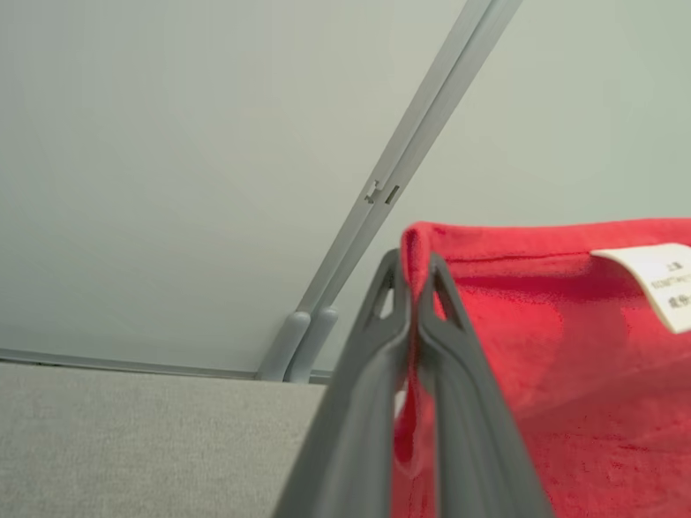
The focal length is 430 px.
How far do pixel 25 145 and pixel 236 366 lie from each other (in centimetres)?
46.8

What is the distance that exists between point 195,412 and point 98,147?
339mm

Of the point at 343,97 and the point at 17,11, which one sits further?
the point at 343,97

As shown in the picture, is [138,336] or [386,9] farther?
[138,336]

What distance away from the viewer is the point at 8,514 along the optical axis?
233 millimetres

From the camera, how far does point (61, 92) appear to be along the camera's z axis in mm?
457

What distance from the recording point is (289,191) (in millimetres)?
598

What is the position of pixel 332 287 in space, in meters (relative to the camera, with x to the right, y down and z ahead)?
(-0.020, 0.047, 0.733)

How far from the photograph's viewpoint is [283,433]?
1.128ft

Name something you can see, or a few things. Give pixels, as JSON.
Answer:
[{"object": "garment", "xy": [624, 398]}]

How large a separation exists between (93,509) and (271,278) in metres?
0.453

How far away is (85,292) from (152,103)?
29.3 centimetres

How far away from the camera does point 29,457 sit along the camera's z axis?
25.8 cm

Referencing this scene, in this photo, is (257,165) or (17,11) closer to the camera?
(17,11)

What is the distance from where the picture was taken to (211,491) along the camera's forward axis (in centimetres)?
28.6

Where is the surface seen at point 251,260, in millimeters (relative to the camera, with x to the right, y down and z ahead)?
(-138, 2, 659)

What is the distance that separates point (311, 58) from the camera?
0.487 m

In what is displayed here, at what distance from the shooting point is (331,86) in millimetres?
513
